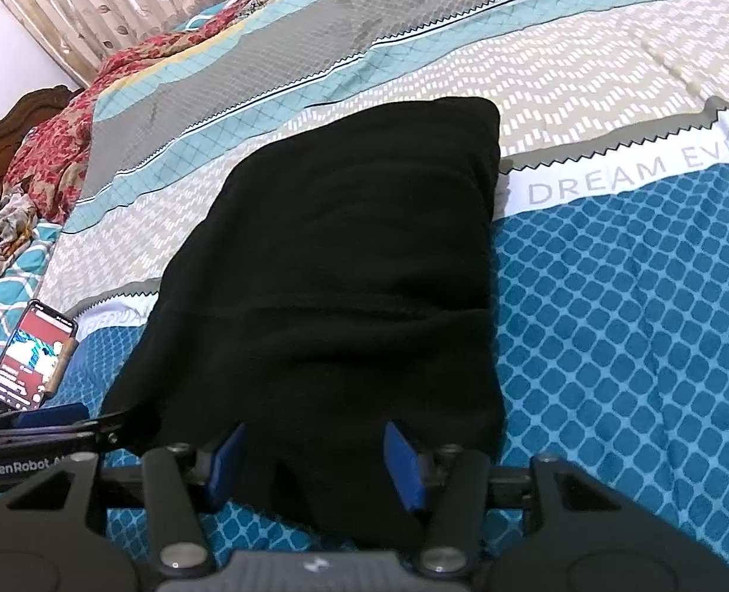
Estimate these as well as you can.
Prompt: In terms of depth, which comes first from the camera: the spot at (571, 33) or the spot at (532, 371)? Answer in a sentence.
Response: Of the spot at (571, 33) and the spot at (532, 371), nearest the camera position is the spot at (532, 371).

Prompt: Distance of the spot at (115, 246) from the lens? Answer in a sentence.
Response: In camera coordinates, the spot at (115, 246) has a depth of 22.9 inches.

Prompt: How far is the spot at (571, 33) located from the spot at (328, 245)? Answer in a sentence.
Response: Taking depth into account, the spot at (571, 33) and the spot at (328, 245) are 14.6 inches apart.

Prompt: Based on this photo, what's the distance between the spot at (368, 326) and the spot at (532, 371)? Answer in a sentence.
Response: The segment joining the spot at (368, 326) and the spot at (532, 371) has a length of 2.8 inches.

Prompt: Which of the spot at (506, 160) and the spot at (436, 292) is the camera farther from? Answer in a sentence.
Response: Between the spot at (506, 160) and the spot at (436, 292), the one lying at greater depth is the spot at (506, 160).

